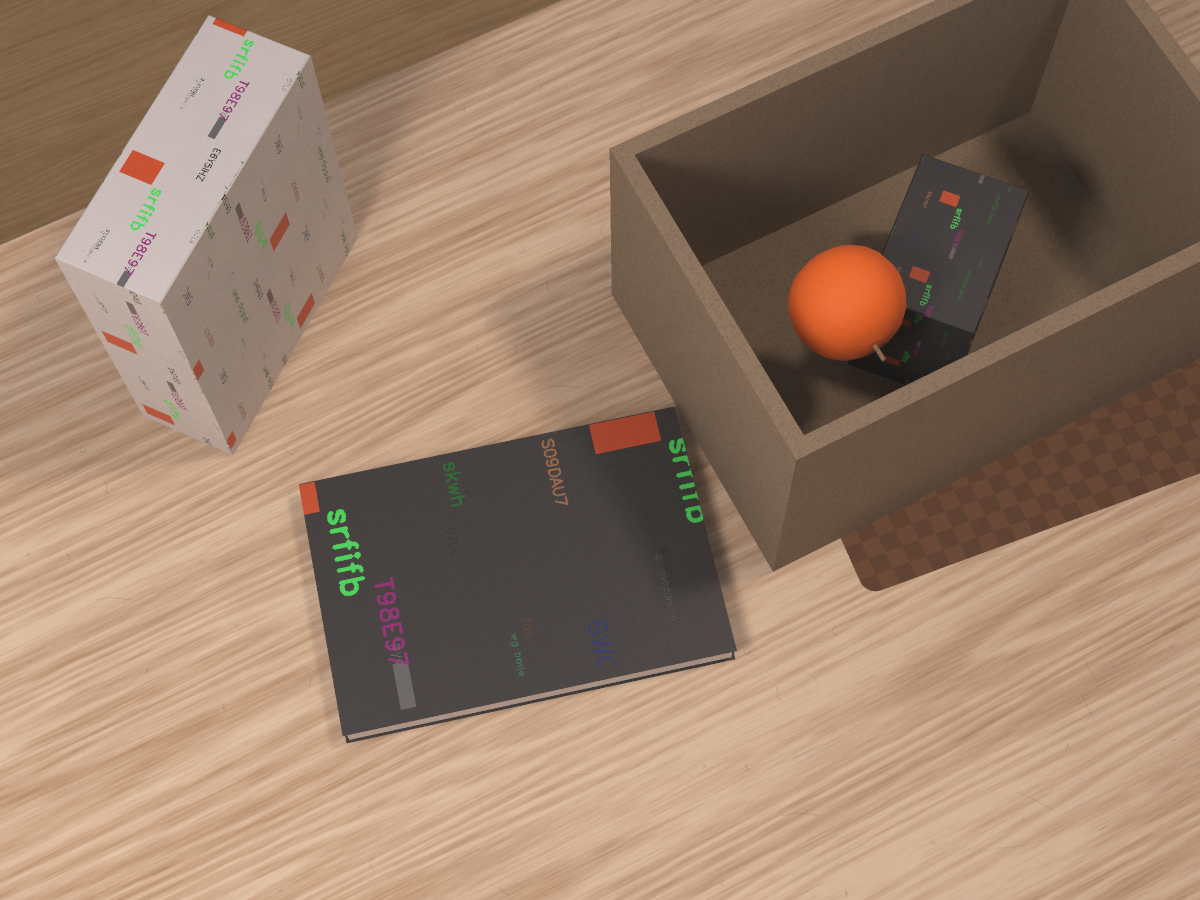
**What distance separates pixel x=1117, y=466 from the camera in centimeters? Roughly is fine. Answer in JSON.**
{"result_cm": 117}

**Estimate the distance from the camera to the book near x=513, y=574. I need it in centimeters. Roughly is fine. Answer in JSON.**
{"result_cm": 113}

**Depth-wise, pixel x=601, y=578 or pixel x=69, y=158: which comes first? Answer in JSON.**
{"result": "pixel x=601, y=578"}

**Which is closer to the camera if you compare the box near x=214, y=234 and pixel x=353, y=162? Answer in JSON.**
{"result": "box near x=214, y=234"}

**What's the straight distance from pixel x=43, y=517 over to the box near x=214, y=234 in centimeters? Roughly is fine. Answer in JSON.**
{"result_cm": 24}

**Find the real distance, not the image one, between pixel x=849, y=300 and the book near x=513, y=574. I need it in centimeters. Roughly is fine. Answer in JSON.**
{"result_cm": 25}

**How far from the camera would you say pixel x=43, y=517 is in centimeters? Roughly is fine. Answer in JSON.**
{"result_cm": 116}

